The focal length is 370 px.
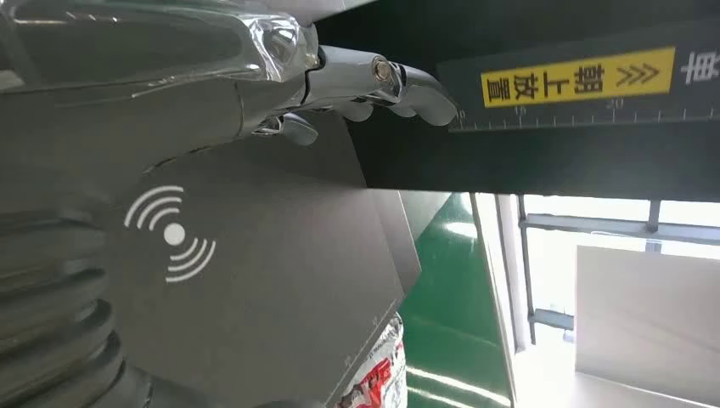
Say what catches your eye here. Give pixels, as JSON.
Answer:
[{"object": "platform", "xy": [255, 280]}]

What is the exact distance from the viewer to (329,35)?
24.1 cm
